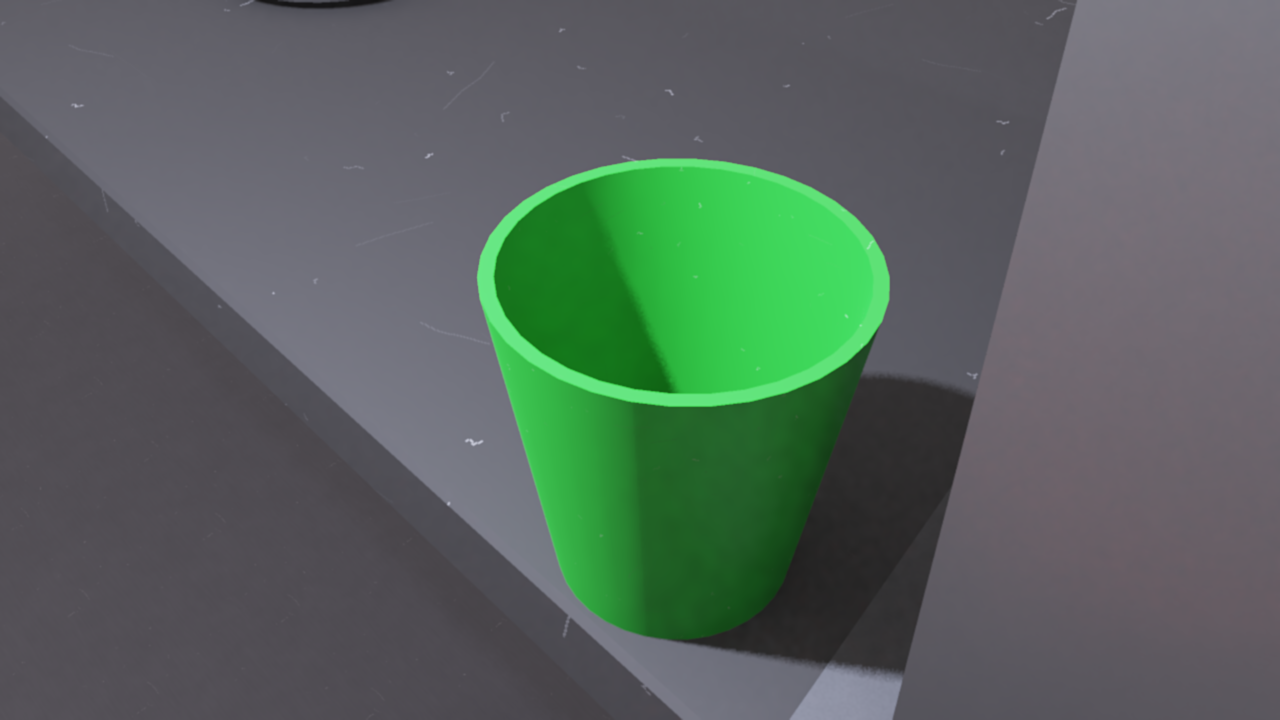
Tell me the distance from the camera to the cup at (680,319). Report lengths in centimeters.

28.3 cm.

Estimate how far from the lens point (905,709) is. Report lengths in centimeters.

24.1 cm.

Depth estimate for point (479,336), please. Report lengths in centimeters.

34.8 cm.

